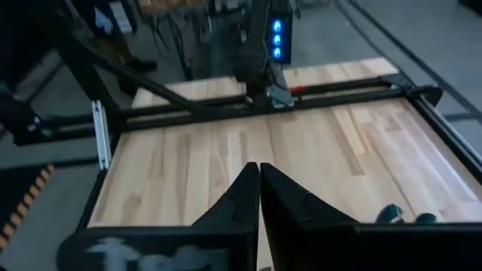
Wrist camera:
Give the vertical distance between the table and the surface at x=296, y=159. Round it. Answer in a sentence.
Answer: Measured up from the table, the surface at x=296, y=159 is at 0 cm.
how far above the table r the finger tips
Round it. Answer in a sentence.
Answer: To bring its tips level with the table, the hand must descend 33 cm.
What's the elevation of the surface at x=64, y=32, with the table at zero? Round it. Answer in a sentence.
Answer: The surface at x=64, y=32 is 26 cm above the table.
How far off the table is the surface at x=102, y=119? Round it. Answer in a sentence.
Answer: Measured up from the table, the surface at x=102, y=119 is at 7 cm.
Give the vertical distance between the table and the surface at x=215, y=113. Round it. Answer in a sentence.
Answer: The surface at x=215, y=113 is 2 cm above the table.
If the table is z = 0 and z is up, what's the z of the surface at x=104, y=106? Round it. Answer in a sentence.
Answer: Relative to the table, the height of the surface at x=104, y=106 is 9 cm.
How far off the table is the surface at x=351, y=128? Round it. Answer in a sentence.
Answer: The surface at x=351, y=128 is 0 cm above the table.
